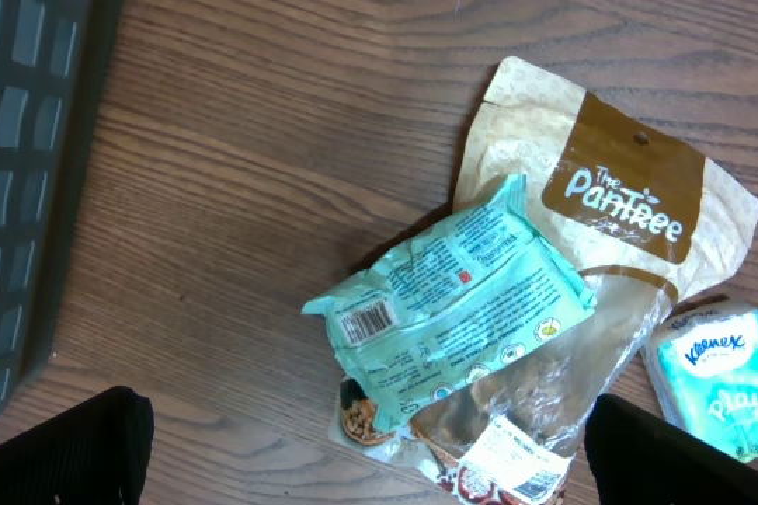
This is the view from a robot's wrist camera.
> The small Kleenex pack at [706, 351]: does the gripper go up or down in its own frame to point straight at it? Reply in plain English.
In the tool frame, pointing straight at the small Kleenex pack at [706, 351] requires the gripper to move down.
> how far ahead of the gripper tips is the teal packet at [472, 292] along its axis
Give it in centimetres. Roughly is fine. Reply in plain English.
Projected onto the approach axis, the distance from the fingertips to the teal packet at [472, 292] comes to 11 cm.
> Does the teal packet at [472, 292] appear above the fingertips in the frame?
Yes.
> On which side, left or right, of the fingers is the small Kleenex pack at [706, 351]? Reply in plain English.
In this image, the small Kleenex pack at [706, 351] sits on the gripper's right.
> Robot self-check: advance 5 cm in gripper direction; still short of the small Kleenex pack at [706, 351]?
Yes.
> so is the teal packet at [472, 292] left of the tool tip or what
No.
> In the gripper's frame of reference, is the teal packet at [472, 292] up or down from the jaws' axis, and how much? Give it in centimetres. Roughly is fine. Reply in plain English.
In gripper coordinates, the vertical correction needed to align with the teal packet at [472, 292] is 4 cm down.
